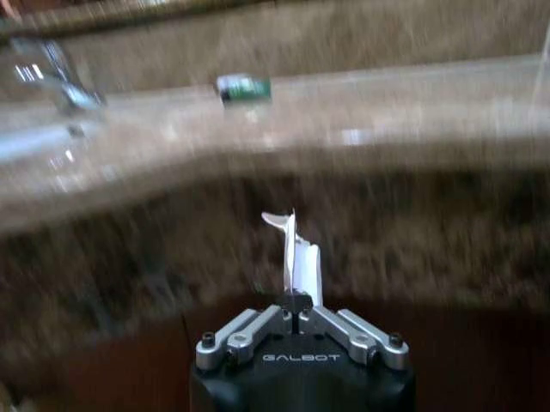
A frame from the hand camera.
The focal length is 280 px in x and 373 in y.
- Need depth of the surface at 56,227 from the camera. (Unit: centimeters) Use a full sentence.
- Relative to the camera, the surface at 56,227 sits at a depth of 33.8 cm.
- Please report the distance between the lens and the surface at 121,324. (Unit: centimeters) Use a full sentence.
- The surface at 121,324 has a depth from the camera of 42.1 cm.
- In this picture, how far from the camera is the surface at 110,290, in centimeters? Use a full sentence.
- The surface at 110,290 has a depth from the camera of 39.9 cm.
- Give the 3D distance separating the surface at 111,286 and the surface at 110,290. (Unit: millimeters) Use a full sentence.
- The estimated distance from the surface at 110,290 to the surface at 111,286 is 6 mm.
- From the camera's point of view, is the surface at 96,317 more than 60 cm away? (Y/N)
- N.
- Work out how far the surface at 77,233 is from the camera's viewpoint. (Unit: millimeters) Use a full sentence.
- The distance from the camera to the surface at 77,233 is 353 mm.
